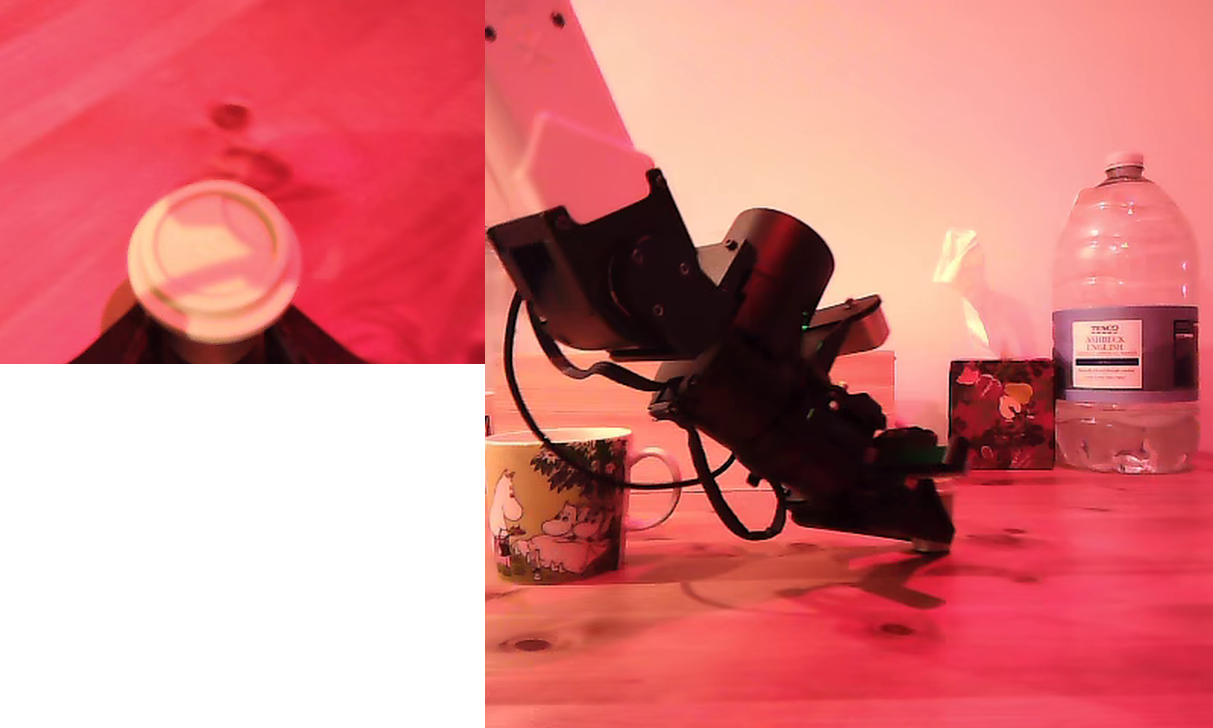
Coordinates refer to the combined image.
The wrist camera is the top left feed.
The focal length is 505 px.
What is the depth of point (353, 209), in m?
0.17
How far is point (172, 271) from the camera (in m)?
0.10
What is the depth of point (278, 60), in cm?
20.5
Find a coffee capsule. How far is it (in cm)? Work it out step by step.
Location: (214, 262)
Edges: (162, 197), (266, 327)
Size in pixels = sqrt((266 - 162)**2 + (327 - 197)**2) = 166 px
Physical size ~ 3.5 cm
Depth = focal length * physical size / size in pixels = 505 * 3.5 / 166 = 10.6 cm
